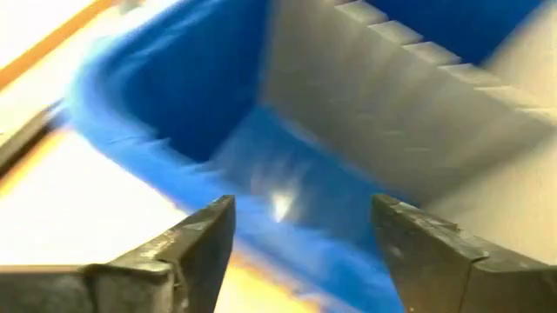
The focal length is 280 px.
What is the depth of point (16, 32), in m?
0.370
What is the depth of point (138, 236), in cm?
30.0
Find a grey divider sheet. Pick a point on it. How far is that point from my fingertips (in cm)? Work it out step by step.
Where the fingertips would meet: pixel (306, 208), depth ≈ 11.0 cm
Grey divider sheet: pixel (422, 120), depth ≈ 27.8 cm
Ahead = object depth - fingertip depth = 27.8 - 11.0 = 16.8 cm
Right of the fingertips ≈ 13.1 cm
Down from the fingertips ≈ -5.7 cm
Straight-line distance = √(ahead² + right² + down²) = √(16.8² + 13.1² + (-5.7)²) = 22.1 cm
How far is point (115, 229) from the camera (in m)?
0.301
